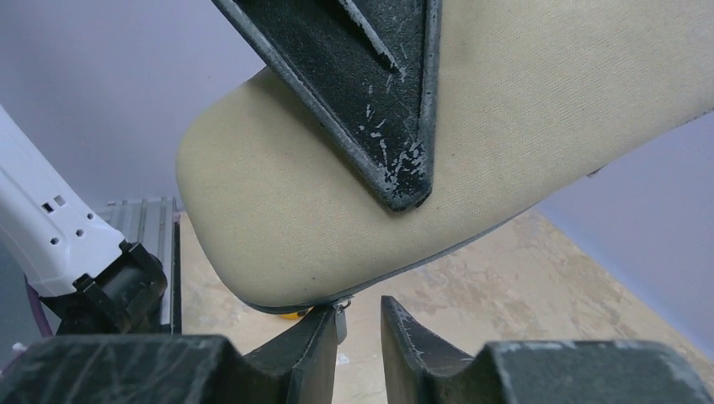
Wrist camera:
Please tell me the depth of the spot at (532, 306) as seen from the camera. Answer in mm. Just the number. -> 568
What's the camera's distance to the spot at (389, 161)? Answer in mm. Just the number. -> 94
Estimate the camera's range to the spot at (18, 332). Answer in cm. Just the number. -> 41.8
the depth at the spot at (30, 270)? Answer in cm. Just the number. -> 29.8
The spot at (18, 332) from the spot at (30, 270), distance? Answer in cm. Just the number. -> 19.4
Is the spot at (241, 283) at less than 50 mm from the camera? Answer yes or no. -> no
